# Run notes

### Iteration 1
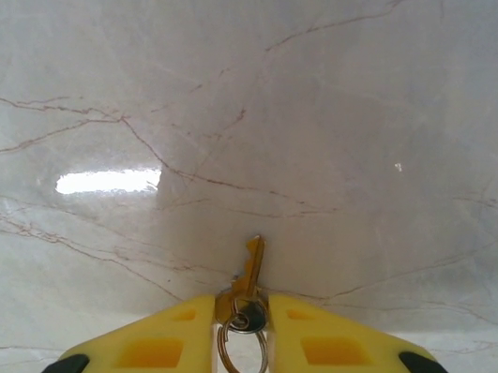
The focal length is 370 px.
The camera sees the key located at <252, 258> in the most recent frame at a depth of 8.5 cm.
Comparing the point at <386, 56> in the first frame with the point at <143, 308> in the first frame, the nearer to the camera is the point at <386, 56> in the first frame.

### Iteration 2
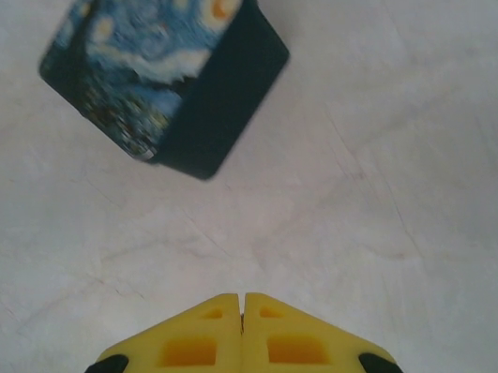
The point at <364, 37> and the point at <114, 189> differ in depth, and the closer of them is the point at <364, 37>.

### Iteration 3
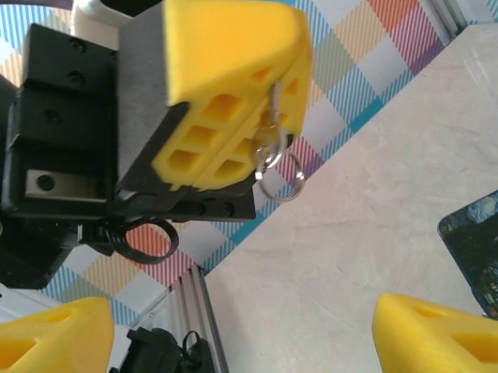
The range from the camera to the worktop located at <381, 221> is 51.7 cm.
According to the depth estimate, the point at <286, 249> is 61.7 cm from the camera.
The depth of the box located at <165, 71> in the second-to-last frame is 23.3 cm.
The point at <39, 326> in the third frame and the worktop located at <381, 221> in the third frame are 49.8 cm apart.
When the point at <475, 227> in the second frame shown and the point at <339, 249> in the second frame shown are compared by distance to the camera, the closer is the point at <475, 227> in the second frame shown.
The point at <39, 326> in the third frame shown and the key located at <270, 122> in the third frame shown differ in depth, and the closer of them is the point at <39, 326> in the third frame shown.
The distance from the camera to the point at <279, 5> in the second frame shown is 29.6 cm.
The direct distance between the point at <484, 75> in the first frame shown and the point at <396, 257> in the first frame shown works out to 4.0 cm.
